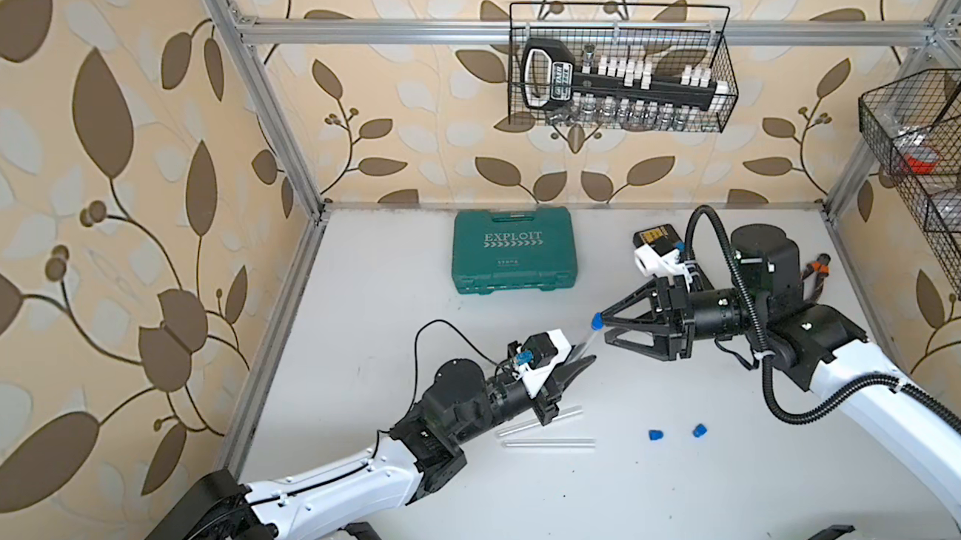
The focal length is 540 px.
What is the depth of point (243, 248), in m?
0.999
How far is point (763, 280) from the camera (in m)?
0.578
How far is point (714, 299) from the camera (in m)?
0.626
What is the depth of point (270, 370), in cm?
99.0
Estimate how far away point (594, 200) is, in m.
1.264
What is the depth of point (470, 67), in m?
1.008
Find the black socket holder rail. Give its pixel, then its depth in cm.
(549, 79), 86.3 cm
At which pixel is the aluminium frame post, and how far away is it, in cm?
(266, 82), 102.0 cm
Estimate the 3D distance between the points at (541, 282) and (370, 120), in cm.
47.0
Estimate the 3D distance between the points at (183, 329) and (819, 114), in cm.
118.4
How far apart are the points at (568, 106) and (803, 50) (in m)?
0.451
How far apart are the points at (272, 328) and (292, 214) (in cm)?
26.0
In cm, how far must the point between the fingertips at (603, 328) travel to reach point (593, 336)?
1.8
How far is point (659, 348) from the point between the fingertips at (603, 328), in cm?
7.2
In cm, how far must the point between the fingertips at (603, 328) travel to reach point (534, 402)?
12.7
